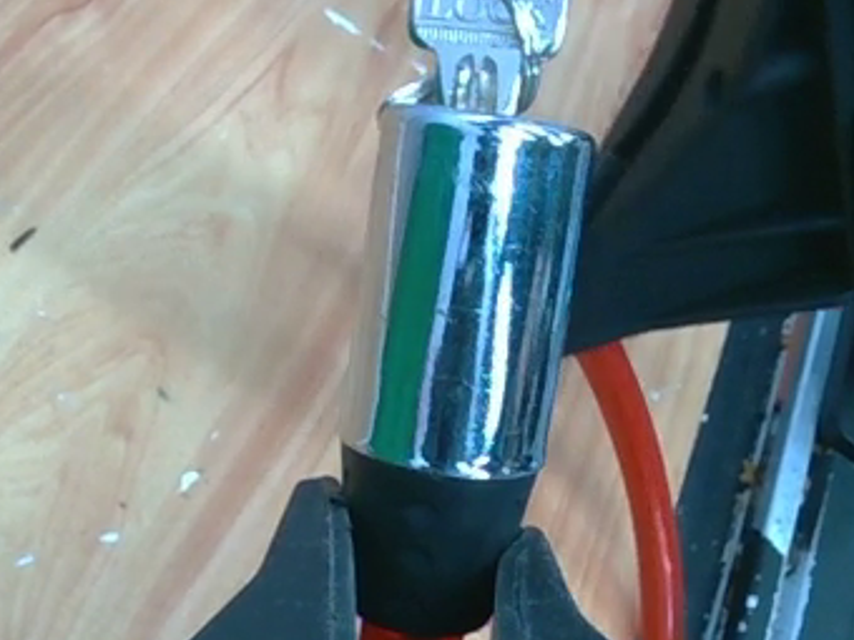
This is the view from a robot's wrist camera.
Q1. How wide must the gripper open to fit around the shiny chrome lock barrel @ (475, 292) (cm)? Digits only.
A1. 2.3

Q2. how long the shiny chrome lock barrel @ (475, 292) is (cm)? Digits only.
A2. 3.9

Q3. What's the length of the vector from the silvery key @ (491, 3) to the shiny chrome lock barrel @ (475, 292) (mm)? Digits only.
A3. 34

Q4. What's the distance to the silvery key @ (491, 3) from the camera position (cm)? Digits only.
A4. 12.3

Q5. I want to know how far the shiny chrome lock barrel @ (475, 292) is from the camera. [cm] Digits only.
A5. 11.7

